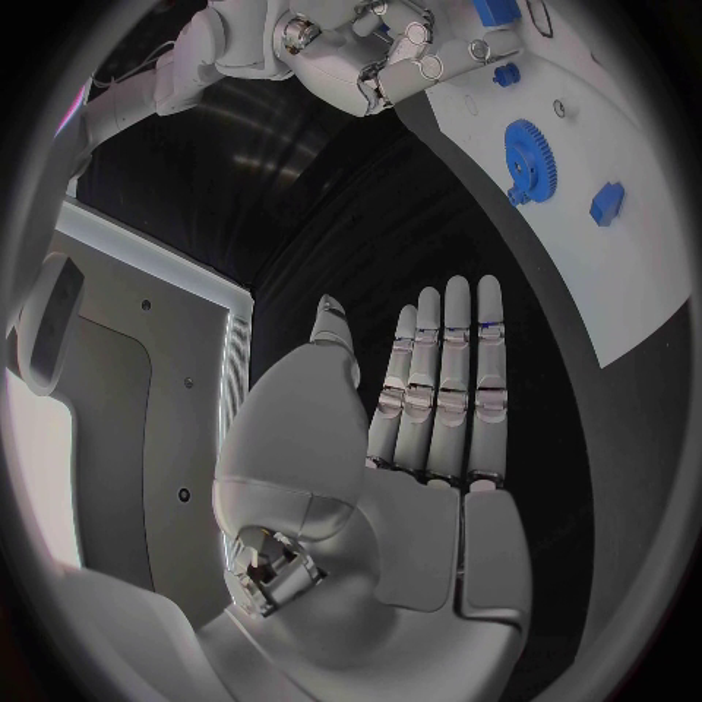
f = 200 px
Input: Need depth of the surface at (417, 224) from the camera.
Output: about 66.9 cm
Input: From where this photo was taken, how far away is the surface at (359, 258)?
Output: about 83.5 cm
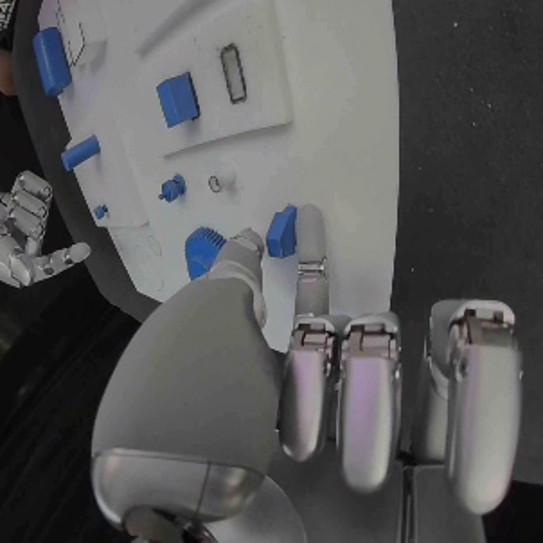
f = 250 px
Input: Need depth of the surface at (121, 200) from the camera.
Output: about 23.3 cm
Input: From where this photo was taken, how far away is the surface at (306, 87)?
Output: about 10.6 cm
